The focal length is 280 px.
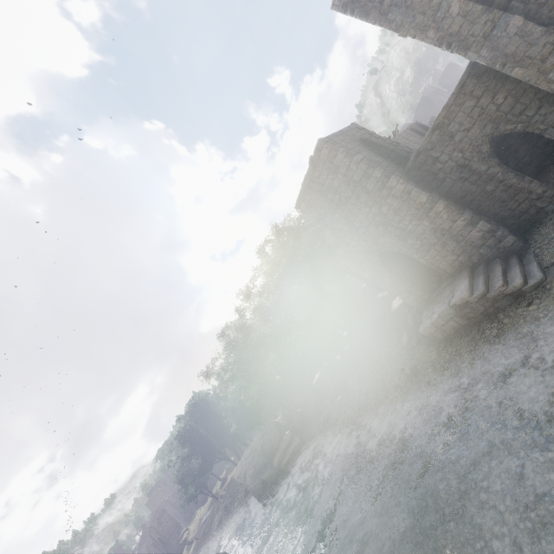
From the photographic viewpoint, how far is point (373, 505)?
13.2 metres

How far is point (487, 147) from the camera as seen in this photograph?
12078 millimetres

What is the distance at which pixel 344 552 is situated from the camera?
13242mm

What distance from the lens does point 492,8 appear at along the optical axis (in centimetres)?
944

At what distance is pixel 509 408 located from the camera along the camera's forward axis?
9555 mm

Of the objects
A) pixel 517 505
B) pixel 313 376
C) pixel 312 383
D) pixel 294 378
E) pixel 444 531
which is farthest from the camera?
pixel 313 376

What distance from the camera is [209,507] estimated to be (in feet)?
153

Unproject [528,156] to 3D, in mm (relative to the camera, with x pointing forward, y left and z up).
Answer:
(13938, -12653, 6076)

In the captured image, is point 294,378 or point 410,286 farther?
point 294,378

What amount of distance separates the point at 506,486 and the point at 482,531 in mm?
1473

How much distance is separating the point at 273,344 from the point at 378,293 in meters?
15.5

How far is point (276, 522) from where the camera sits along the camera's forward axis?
2281cm

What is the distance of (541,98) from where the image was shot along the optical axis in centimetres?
1057

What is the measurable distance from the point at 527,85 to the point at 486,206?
189 inches

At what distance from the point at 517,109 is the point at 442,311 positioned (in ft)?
29.0

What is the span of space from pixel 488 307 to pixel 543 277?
230cm

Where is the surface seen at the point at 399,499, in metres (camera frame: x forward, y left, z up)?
(11.94, -5.28, -9.57)

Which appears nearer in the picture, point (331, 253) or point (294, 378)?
point (331, 253)

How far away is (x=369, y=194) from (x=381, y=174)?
3.85ft

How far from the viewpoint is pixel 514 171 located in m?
12.2

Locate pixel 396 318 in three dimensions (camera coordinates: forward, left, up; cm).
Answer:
(2042, -878, -310)

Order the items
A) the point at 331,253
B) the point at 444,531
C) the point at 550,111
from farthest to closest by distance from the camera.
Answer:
1. the point at 331,253
2. the point at 550,111
3. the point at 444,531
